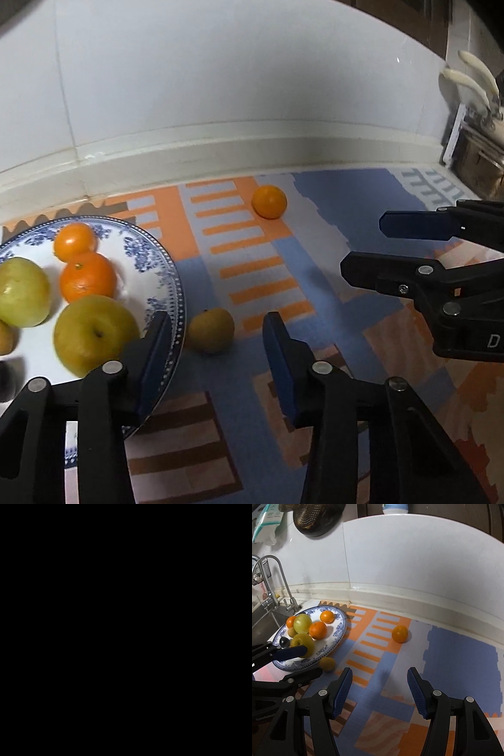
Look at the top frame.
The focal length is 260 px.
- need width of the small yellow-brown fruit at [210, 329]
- roughly 0.027 m
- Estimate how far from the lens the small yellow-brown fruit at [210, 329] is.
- roughly 0.141 m
